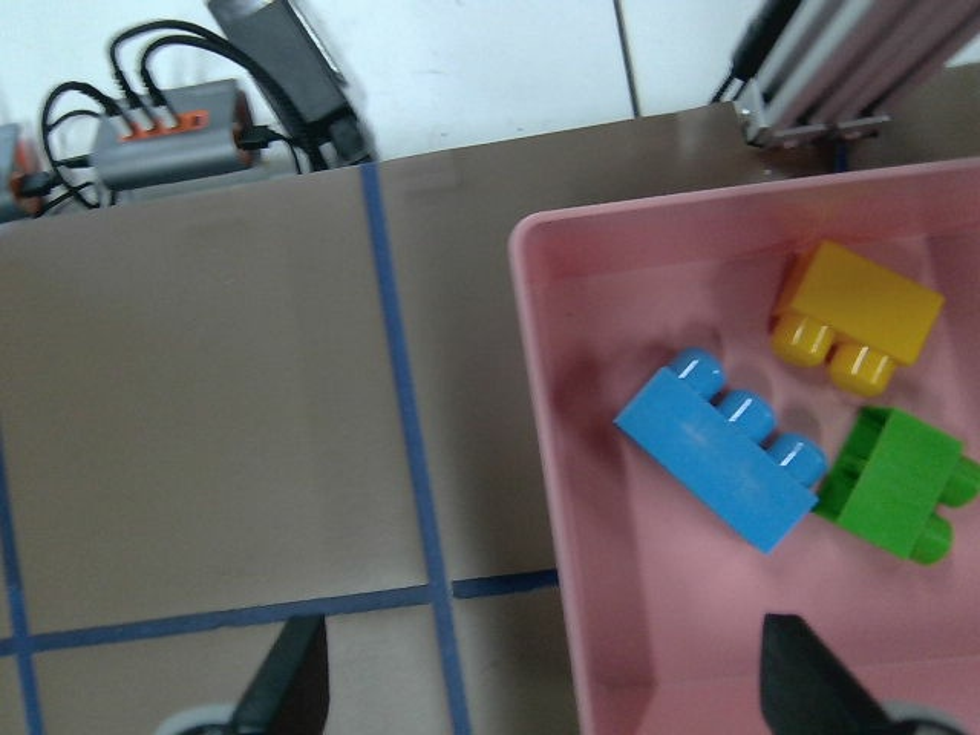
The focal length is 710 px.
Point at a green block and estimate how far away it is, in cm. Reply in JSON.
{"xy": [899, 467], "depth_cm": 33.9}
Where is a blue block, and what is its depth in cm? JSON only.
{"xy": [706, 443], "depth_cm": 34.1}
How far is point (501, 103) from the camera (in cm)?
46.2
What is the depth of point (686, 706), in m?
0.351
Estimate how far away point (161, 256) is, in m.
0.402
